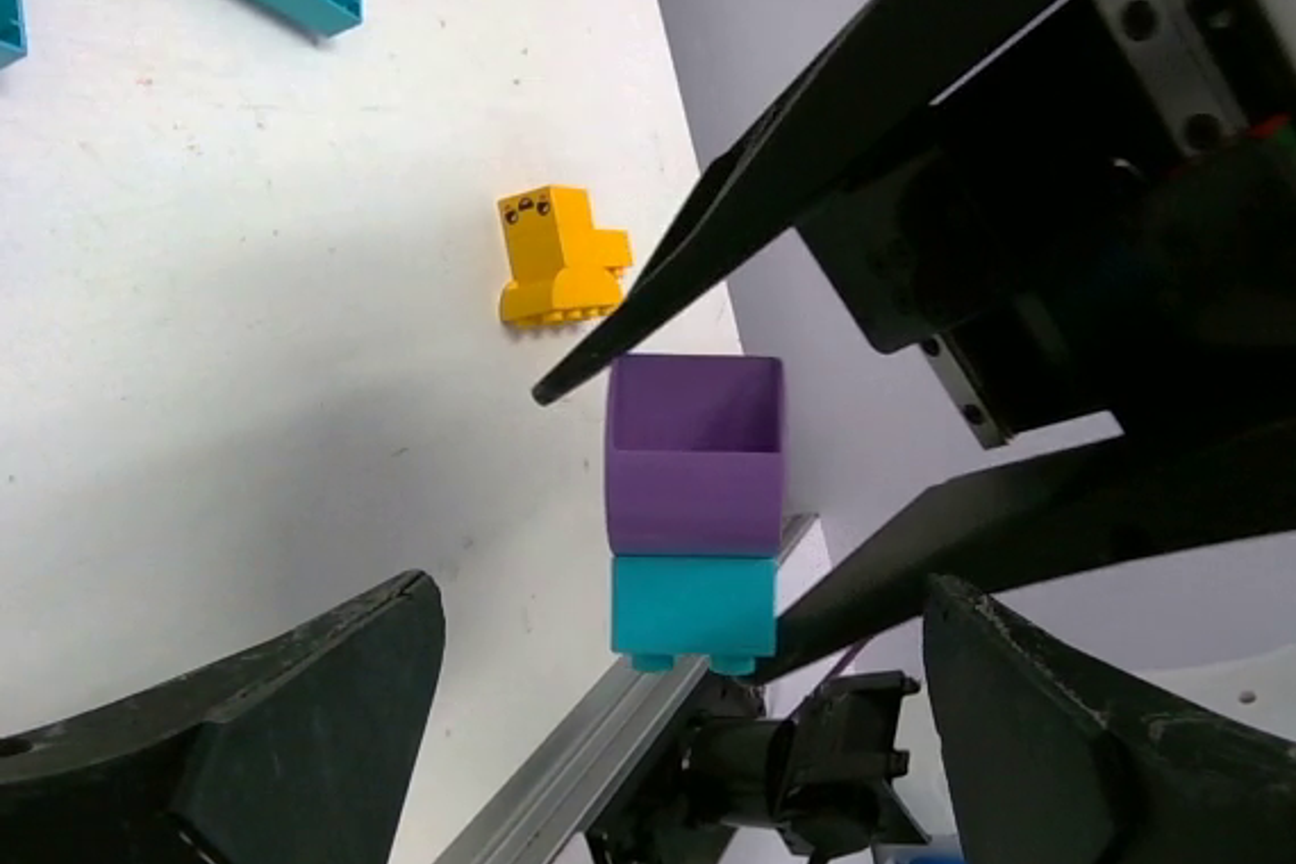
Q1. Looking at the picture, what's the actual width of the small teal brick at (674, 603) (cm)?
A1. 1.9 centimetres

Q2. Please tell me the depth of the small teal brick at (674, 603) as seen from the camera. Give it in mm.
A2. 172 millimetres

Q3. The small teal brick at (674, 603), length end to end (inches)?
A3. 1.2 inches

